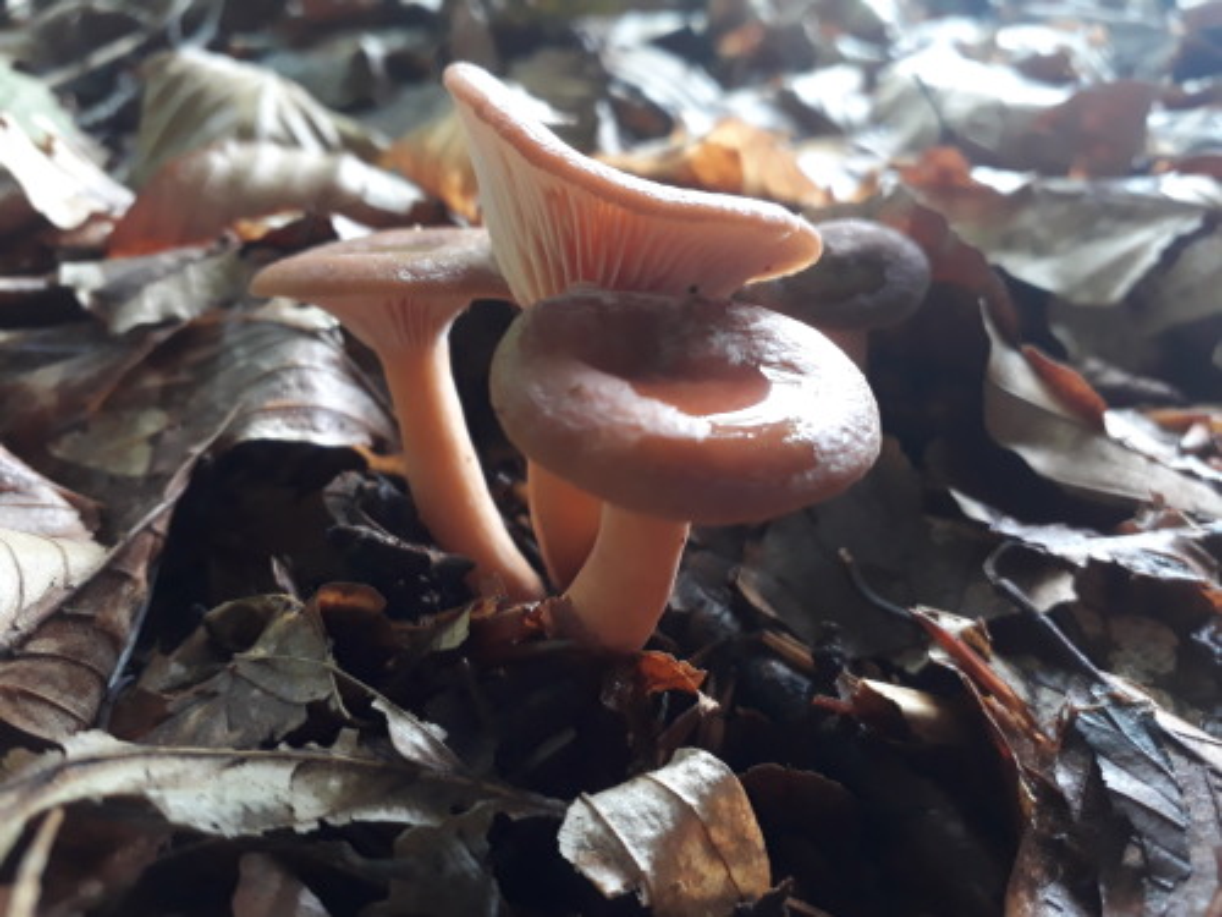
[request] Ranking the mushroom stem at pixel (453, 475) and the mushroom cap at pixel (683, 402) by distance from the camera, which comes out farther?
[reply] mushroom stem
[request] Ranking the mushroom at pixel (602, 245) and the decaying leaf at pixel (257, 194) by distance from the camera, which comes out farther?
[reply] decaying leaf
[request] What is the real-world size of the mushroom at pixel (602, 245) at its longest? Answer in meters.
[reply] 0.057
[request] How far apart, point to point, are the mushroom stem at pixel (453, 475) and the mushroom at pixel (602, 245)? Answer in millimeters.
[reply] 47
